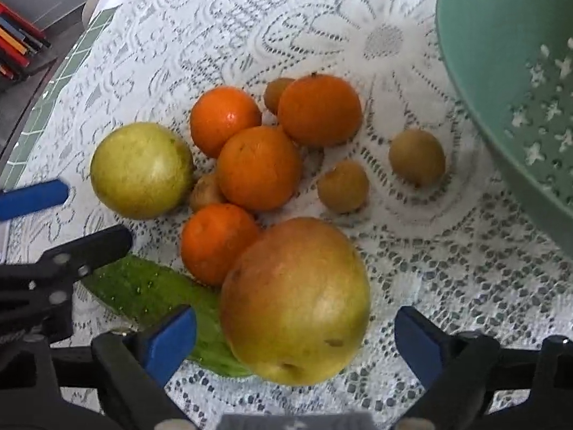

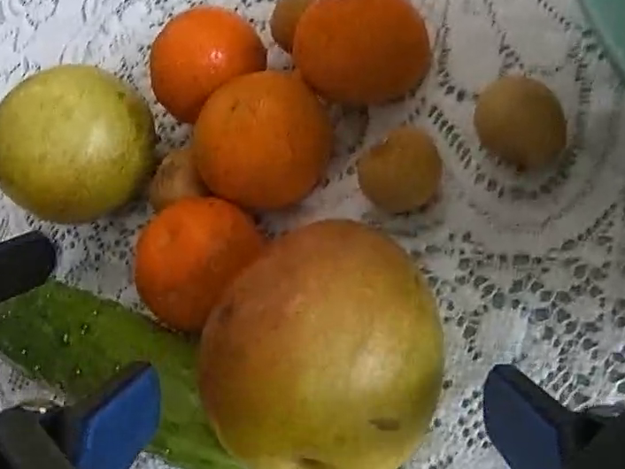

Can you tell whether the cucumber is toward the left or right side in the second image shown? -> Left
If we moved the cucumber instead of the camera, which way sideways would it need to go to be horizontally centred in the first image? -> Right
